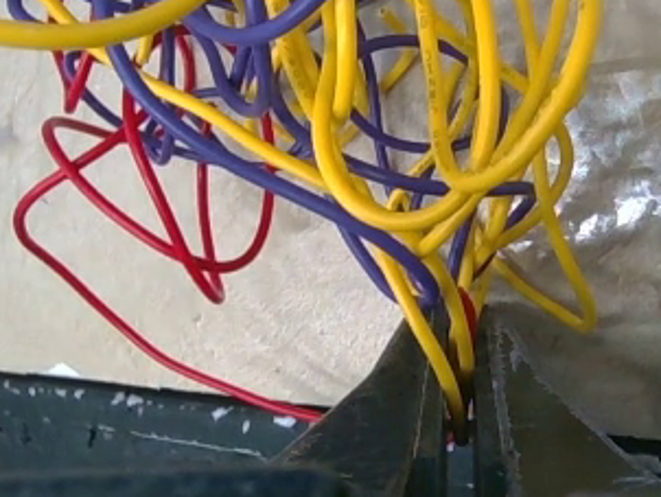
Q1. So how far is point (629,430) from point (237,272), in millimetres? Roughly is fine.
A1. 92 millimeters

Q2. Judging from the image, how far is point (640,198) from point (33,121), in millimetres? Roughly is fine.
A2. 165 millimeters

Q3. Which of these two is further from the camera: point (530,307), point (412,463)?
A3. point (530,307)

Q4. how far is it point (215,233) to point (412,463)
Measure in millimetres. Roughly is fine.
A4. 120 millimeters

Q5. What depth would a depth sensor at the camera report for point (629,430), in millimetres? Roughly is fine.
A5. 136 millimeters

